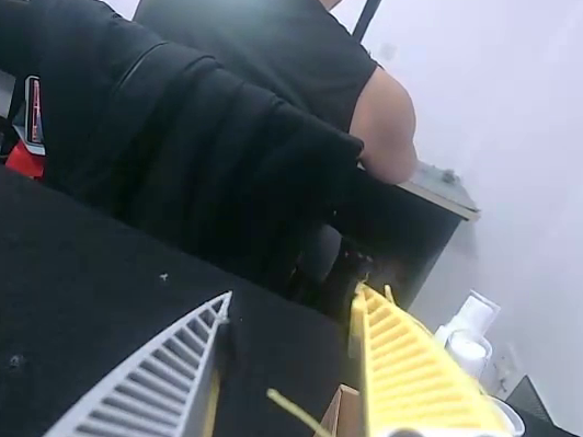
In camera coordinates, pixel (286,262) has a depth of 0.64 meters.
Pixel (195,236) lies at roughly 0.54 meters from the camera.
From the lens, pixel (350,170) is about 0.59 meters away.
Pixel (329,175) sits 0.58 meters from the camera.
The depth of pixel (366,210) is 1.68 meters.
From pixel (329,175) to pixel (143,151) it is 0.21 meters.
